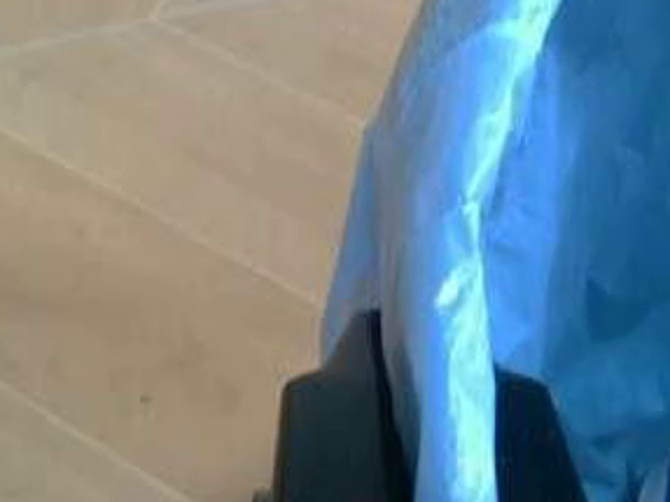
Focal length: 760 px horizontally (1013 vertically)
[request] Under 30 cm from the camera, pixel [143, 377]? (yes/no)
[reply] No.
[request] Check whether the distance from the camera to pixel [260, 267] exceeds 20 cm. (yes/no)
[reply] Yes.
[request] Say the depth of pixel [36, 409]. I need it in centimetres.
[reply] 48
[request] Give me the depth of pixel [246, 302]. I need it in centimetres.
[reply] 54
[request] Pixel [143, 377] and pixel [36, 409]: distance? I need it in centimetres.
[reply] 7
[request] Give the depth of pixel [493, 120] relative to the camera. I need it in centimetres.
[reply] 11
